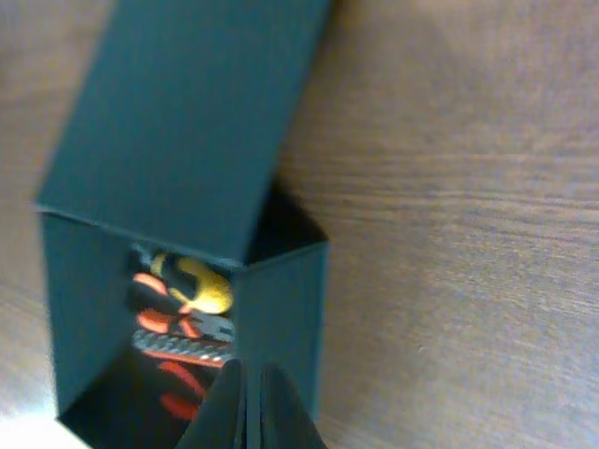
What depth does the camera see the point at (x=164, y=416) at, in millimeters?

355 millimeters

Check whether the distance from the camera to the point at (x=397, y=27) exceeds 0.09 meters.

yes

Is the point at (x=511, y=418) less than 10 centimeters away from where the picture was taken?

no

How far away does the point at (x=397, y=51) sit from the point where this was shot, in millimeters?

226 millimeters

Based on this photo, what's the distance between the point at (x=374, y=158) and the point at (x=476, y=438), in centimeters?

15.6 centimeters

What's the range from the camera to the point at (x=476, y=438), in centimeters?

23.6 centimeters

